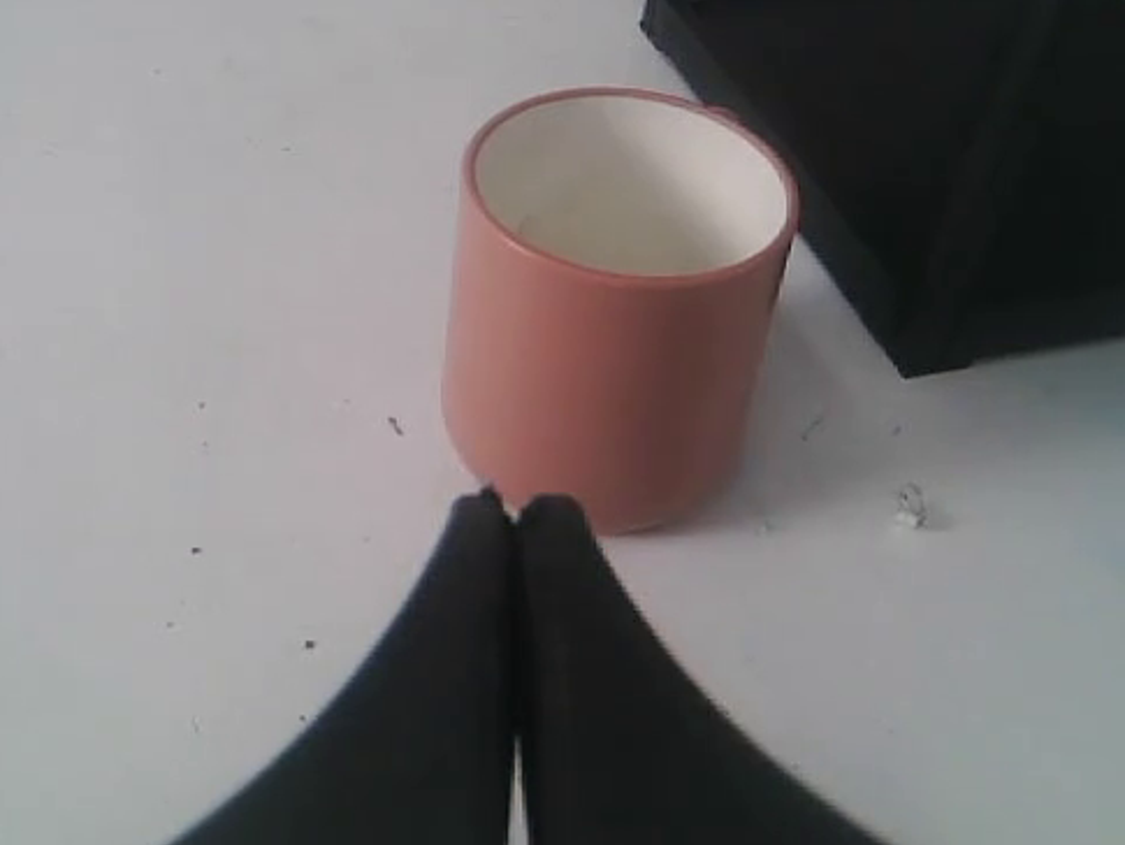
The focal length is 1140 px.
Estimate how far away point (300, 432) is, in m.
0.315
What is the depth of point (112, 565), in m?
0.279
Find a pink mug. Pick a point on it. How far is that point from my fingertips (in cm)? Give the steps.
Where the fingertips would meet: pixel (516, 578), depth ≈ 12.0 cm
Pink mug: pixel (618, 309), depth ≈ 24.6 cm
Ahead = object depth − fingertip depth = 24.6 − 12.0 = 12.6 cm
Right of the fingertips ≈ 2.4 cm
Down from the fingertips ≈ -2.4 cm
Total distance = √(ahead² + right² + down²) = √(12.6² + 2.4² + (-2.4)²) = 13.0 cm
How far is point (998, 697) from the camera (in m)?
0.266
